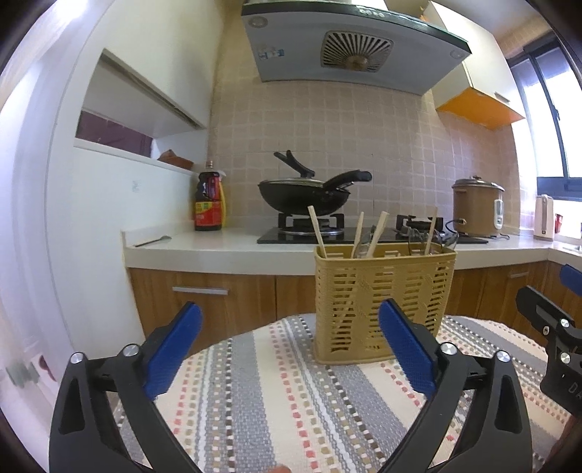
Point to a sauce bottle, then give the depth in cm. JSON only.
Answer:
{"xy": [208, 202], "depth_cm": 83.7}

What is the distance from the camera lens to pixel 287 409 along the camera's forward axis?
0.605 feet

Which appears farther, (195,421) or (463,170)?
(463,170)

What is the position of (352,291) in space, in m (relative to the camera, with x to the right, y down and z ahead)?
(0.068, 0.055, 0.235)

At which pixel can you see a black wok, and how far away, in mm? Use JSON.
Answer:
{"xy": [304, 195], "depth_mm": 626}

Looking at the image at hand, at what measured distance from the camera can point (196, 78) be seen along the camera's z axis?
740mm

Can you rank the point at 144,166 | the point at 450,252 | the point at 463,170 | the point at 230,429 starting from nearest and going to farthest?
1. the point at 230,429
2. the point at 450,252
3. the point at 144,166
4. the point at 463,170

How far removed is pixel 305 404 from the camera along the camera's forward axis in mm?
190

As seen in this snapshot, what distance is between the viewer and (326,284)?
0.237 meters

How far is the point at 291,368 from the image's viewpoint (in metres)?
0.253

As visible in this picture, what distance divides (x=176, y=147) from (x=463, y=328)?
1.274 m

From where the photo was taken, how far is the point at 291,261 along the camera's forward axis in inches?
17.47

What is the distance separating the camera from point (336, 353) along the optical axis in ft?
0.830

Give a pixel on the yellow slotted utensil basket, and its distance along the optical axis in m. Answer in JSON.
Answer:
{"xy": [370, 291], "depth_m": 0.233}

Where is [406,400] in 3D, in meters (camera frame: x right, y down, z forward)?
(0.127, 0.173, 0.173)

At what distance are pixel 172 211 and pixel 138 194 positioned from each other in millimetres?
203

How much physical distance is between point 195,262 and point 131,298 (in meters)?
0.249

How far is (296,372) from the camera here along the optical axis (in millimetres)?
244

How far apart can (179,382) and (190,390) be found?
2.1 centimetres

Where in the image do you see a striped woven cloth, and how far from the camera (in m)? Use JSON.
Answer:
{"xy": [284, 393], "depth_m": 0.208}

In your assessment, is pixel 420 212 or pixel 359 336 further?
pixel 420 212
